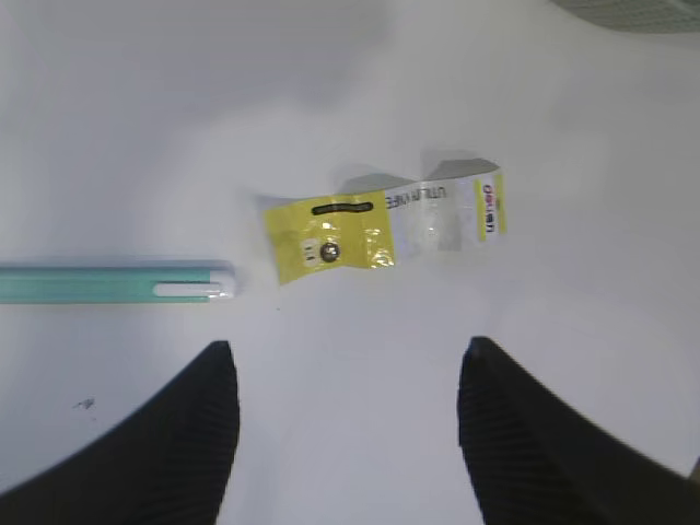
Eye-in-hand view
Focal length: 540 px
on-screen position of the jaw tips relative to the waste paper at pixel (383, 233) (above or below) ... Below.
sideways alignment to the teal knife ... 10.6cm to the left.
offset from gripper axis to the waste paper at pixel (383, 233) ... 2.1cm to the right, 3.5cm down.
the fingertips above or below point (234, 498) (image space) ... Above.
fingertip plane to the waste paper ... 14.9cm.
